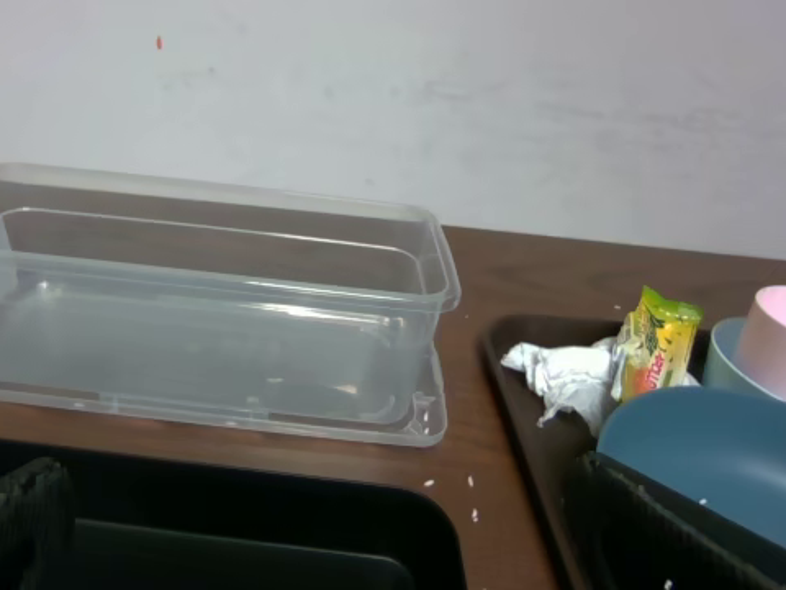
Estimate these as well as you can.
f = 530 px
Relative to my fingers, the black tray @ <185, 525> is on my left.
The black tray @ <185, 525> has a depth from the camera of 25.8 cm.
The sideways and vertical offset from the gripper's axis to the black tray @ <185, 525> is 6.2 cm to the left and 14.1 cm down.
